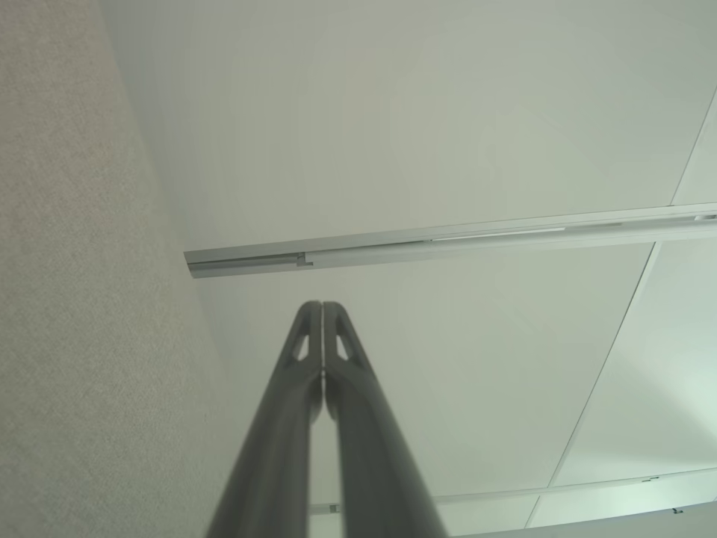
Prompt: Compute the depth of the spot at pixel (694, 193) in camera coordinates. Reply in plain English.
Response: From the viewpoint of this photo, the spot at pixel (694, 193) is 62.7 centimeters away.

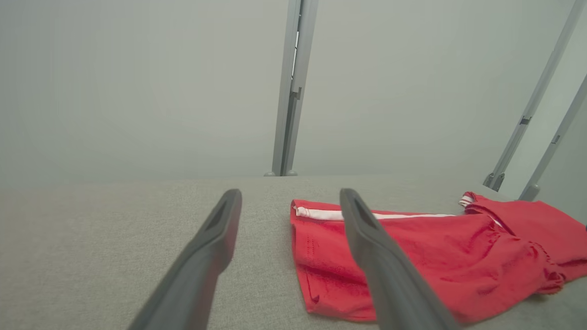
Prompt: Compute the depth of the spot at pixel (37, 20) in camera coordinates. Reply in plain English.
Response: From the viewpoint of this photo, the spot at pixel (37, 20) is 42.8 centimeters away.

